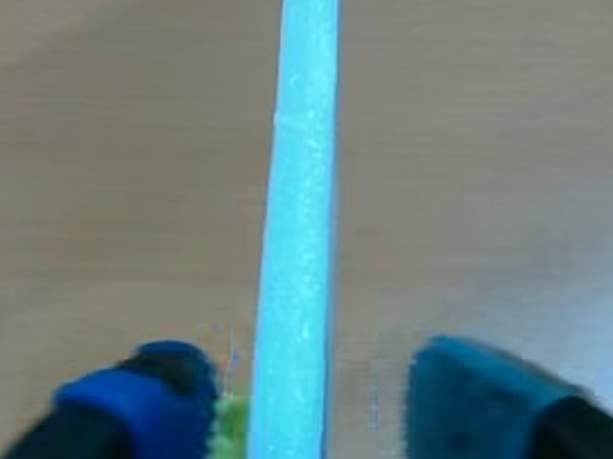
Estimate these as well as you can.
camera range to point (98, 252): 183 millimeters.
camera range to point (222, 48): 224 millimeters.
camera range to point (143, 102): 211 millimeters.
